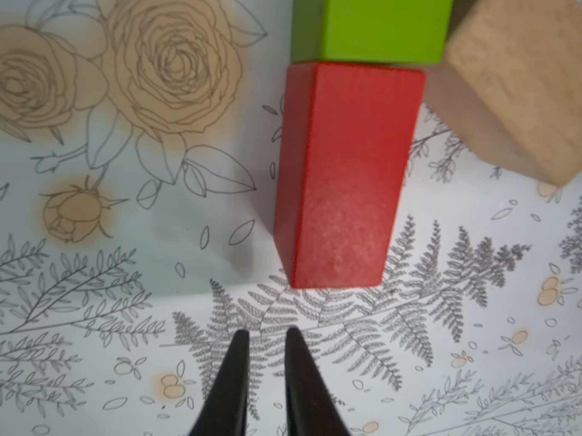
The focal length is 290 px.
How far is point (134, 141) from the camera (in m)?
0.090
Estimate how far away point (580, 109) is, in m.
0.077
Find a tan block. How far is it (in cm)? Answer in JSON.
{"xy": [528, 88], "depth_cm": 7.2}
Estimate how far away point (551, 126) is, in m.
0.077
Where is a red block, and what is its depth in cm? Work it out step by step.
Position in the image: (350, 105)
Opposite edges: (337, 287), (356, 65)
Span in pixels = sqrt((356 - 337)**2 + (287 - 65)**2) = 223 px
Actual span ~ 5.6 cm
Depth = focal length * actual span / span in pixels = 290 * 5.6 / 223 = 7.3 cm
